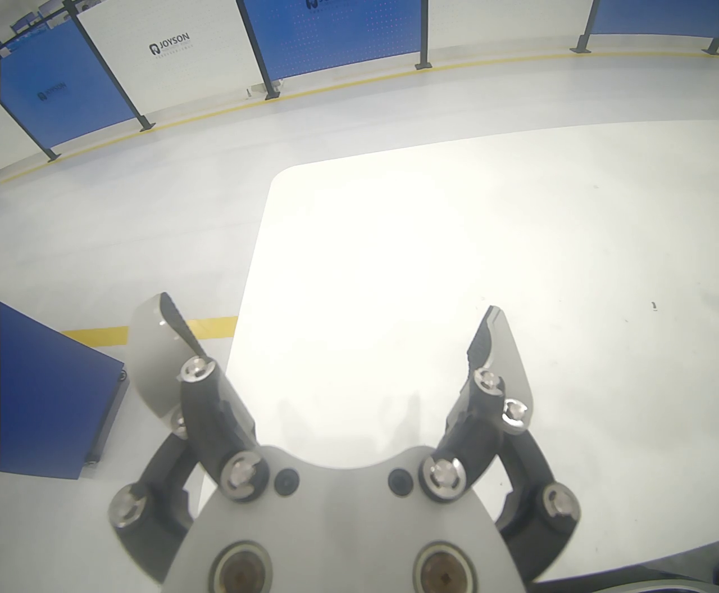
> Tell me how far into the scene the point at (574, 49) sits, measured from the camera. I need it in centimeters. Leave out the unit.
222.4
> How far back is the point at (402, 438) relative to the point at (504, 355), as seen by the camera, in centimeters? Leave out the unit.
14.3
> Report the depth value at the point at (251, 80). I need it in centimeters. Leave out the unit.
259.8
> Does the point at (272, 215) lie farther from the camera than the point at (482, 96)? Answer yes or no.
No
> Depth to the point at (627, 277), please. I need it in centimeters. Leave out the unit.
29.1
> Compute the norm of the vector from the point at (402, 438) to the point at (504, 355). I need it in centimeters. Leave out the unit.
17.8
